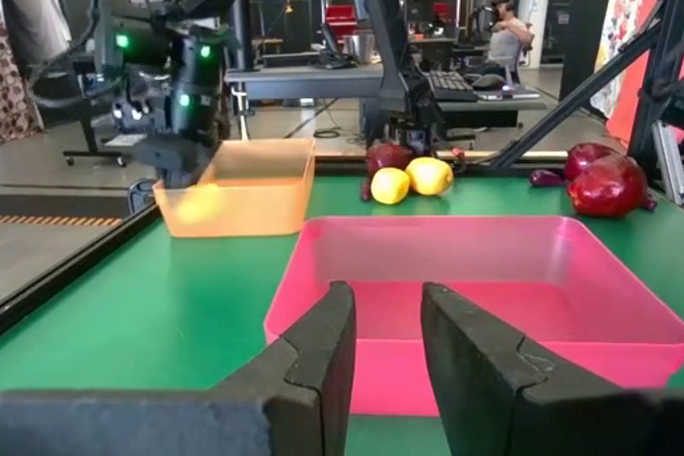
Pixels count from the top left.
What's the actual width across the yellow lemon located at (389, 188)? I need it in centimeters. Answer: 5.5 cm
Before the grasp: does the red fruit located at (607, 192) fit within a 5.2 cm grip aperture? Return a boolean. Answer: false
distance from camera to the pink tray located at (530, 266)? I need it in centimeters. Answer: 42.0 cm
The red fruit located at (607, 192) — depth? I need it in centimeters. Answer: 54.7 cm
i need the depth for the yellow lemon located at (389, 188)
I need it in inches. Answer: 24.4 in
